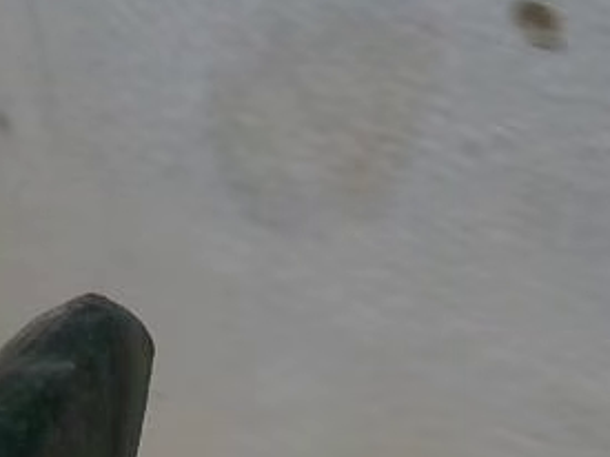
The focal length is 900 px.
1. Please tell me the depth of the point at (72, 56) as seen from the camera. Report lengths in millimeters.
279 mm or so.
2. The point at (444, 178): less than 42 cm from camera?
yes
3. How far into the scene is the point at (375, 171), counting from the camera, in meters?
0.187 m or so.
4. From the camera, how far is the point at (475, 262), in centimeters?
It's about 17.2 cm away.
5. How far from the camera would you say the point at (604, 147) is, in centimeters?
The camera is 14.2 cm from the point at (604, 147).
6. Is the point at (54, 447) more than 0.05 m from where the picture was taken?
yes
